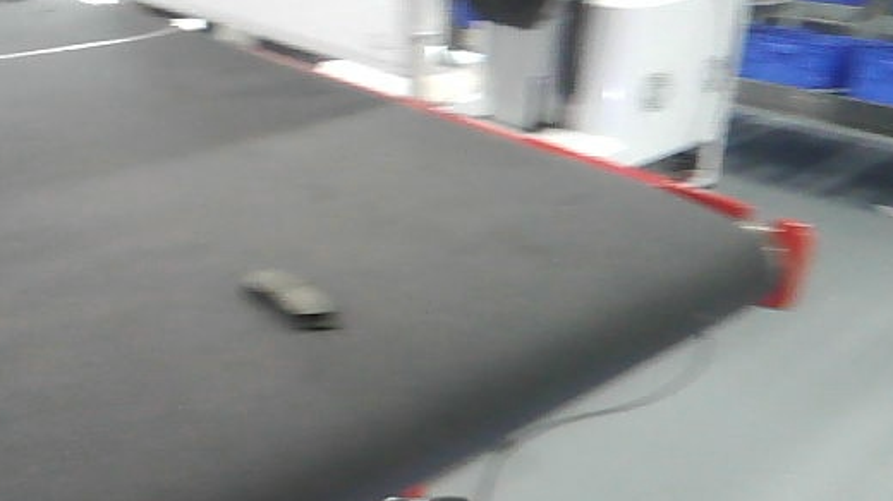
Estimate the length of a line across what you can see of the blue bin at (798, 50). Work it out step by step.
True span ≈ 19.9 cm
Edges: (792, 84), (802, 30)
Span in pixels = √((802 − 792)² + (84 − 30)²) = 55 px
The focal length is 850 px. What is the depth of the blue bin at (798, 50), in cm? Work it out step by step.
Distance from the camera = focal length × true span ÷ span in pixels = 850 × 19.9 ÷ 55 = 307.5 cm
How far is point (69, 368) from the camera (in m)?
0.626
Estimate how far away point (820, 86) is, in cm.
306.0
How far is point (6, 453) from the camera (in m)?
0.540
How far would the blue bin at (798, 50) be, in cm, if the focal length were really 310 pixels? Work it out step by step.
Distance from the camera = focal length × true span ÷ span in pixels = 310 × 19.9 ÷ 55 = 112.2 cm
